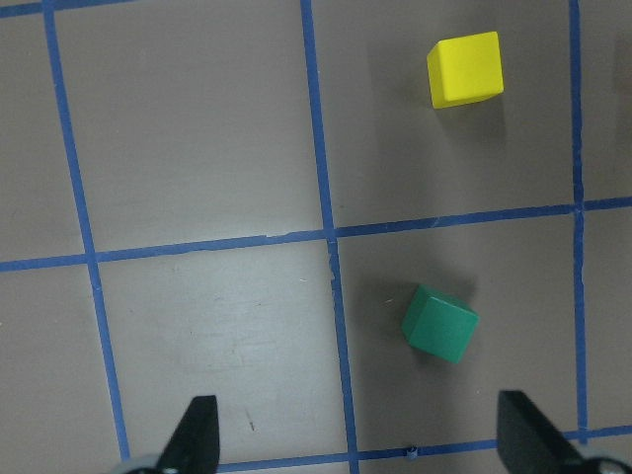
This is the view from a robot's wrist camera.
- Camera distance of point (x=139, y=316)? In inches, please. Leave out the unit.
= 18.1
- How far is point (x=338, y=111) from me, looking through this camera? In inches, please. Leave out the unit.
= 16.9
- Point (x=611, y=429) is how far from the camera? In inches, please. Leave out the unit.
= 18.7
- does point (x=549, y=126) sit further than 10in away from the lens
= Yes
